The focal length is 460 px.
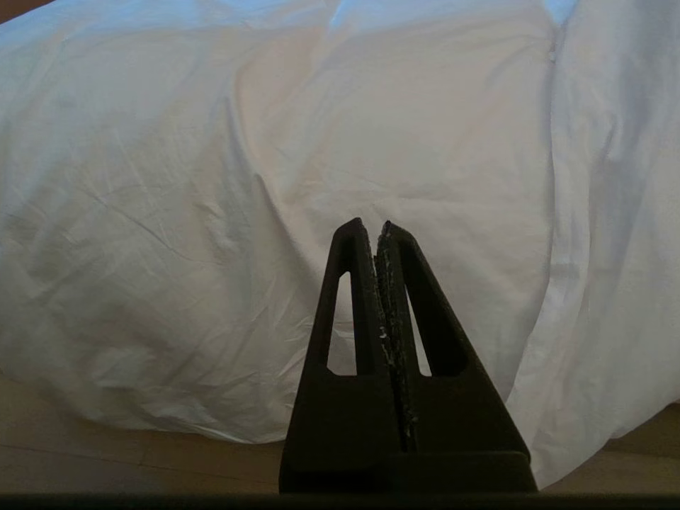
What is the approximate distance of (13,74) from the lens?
0.51m

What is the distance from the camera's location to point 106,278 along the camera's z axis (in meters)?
0.48

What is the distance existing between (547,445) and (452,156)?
10.58 inches

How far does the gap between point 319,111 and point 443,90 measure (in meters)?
0.13

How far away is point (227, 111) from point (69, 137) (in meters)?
0.17

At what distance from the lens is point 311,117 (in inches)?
17.87

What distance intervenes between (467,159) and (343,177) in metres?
0.12

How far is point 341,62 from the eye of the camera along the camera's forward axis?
0.51m

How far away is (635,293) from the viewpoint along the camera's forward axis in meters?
0.36

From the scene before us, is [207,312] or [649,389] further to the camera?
[207,312]

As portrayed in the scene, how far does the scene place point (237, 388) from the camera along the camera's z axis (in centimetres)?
51.4

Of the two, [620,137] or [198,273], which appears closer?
[620,137]

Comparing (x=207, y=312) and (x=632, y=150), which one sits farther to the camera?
(x=207, y=312)

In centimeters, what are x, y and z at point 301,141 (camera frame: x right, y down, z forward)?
(-3.8, -11.0, 44.2)

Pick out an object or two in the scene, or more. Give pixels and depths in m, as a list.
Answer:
- duvet (242, 212): 0.441 m

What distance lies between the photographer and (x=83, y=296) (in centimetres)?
50.5

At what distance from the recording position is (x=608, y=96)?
43.6 centimetres

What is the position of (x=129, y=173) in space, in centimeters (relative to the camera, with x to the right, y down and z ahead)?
(-21.2, -8.2, 45.8)
